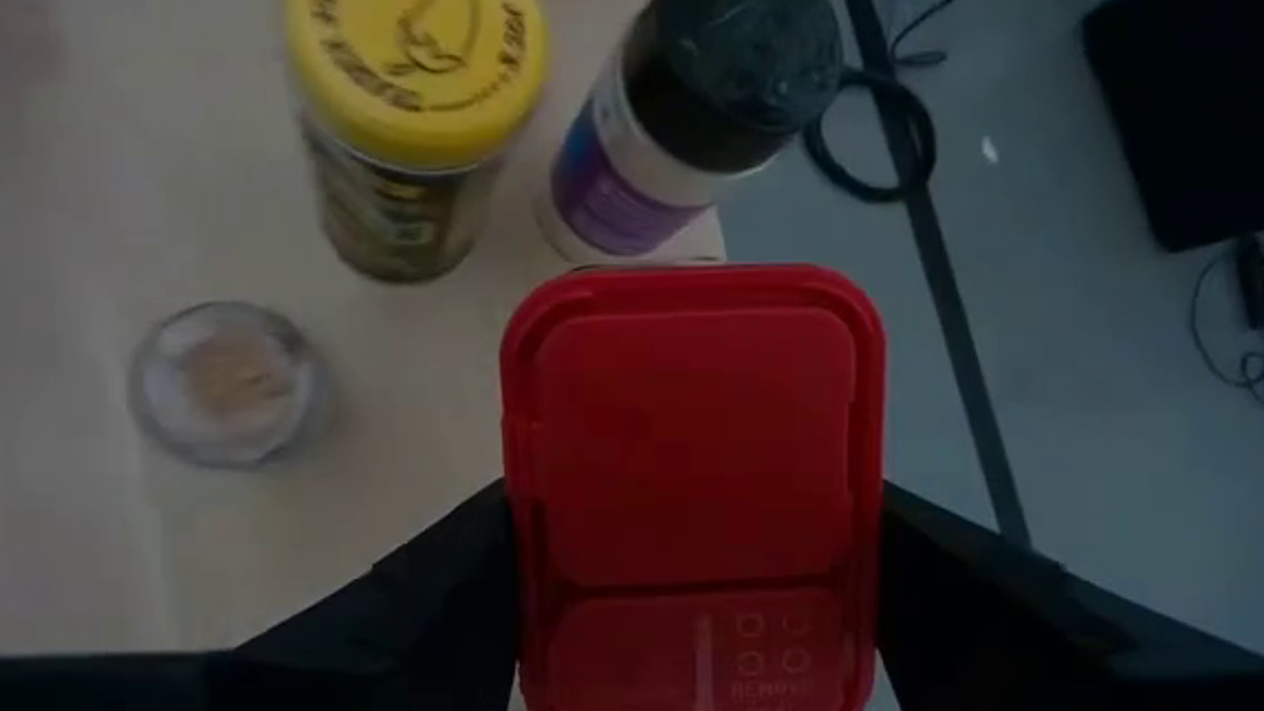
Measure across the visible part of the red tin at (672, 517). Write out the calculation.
Real span ~ 4.5 cm
Opposite edges: (514, 517), (879, 517)
Span in pixels = 879 - 514 = 365 px
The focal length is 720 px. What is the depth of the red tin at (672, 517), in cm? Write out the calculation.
Depth = focal length * real span / span in pixels = 720 * 4.5 / 365 = 8.9 cm
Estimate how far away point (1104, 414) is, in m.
1.58
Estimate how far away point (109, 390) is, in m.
0.32
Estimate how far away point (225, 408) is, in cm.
15.5
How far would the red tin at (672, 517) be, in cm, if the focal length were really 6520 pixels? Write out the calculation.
Depth = focal length * real span / span in pixels = 6520 * 4.5 / 365 = 80.4 cm
